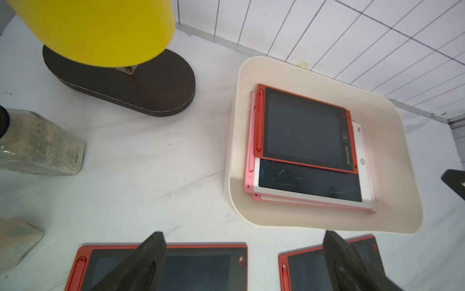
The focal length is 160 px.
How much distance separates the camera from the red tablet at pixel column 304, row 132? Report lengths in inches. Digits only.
13.0
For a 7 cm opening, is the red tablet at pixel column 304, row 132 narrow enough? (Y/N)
N
